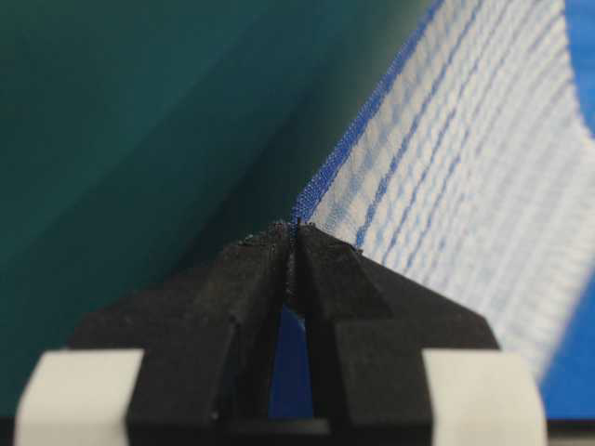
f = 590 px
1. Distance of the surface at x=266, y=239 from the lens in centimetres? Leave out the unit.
14.9
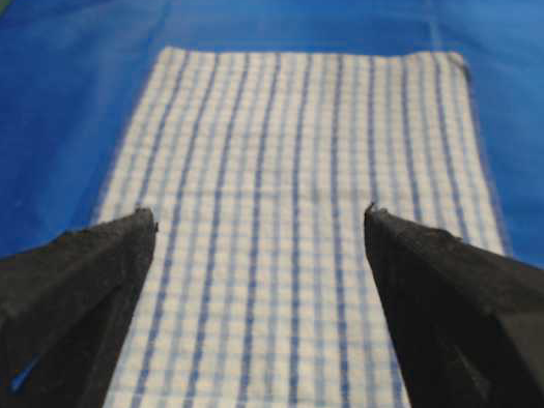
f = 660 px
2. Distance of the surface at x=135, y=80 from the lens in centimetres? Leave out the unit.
56.1
